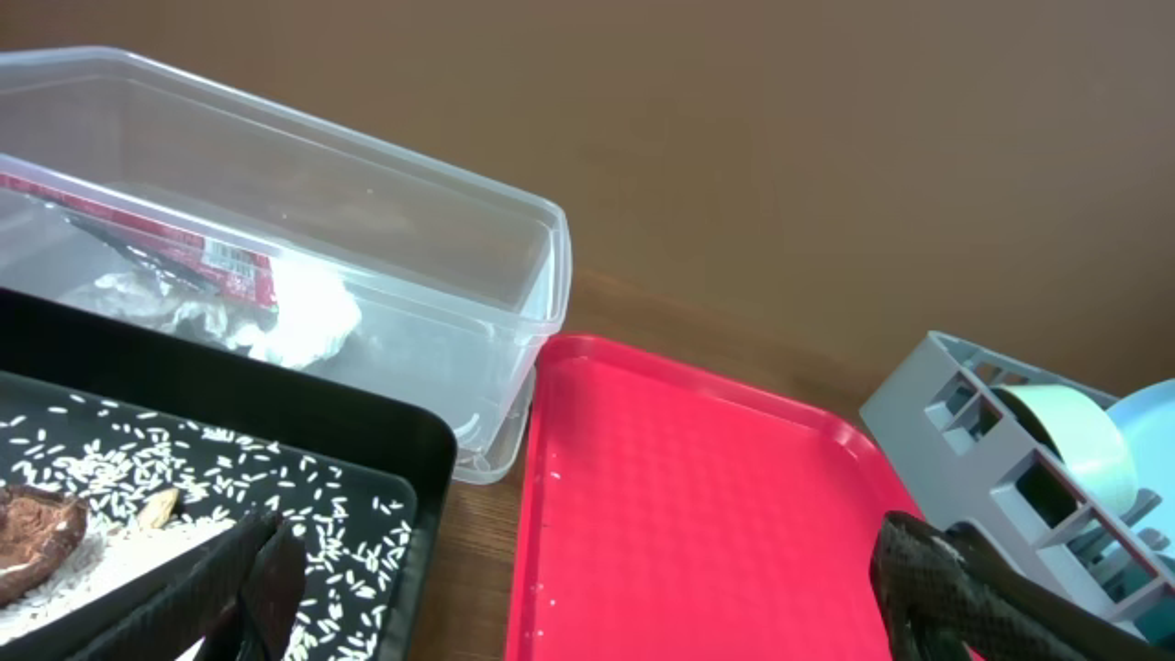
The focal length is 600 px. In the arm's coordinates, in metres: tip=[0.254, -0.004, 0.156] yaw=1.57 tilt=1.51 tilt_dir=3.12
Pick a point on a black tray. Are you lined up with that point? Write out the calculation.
Black tray: at (103, 358)
Spot straight below the gripper: below the picture
Error right in the picture ~ -0.184 m
Error up in the picture ~ 0.165 m
Picture right, in the arm's axes = (cos(yaw), sin(yaw)) = (cos(1.57), sin(1.57)) = (0.001, 1.000)
Picture up, in the arm's axes = (-sin(yaw), cos(yaw)) = (-1.000, 0.001)
Move = error right * picture right + error up * picture up = -0.184 * (0.001, 1.000) + 0.165 * (-1.000, 0.001) = (-0.165, -0.184) m
New position = tip + move = (0.254, -0.004) + (-0.165, -0.184) = (0.089, -0.188) m
Length of the move = sqrt((-0.165)**2 + (-0.184)**2) = 0.247 m
Lined up (within 0.02 m)? 0.247 >= 0.02, so no
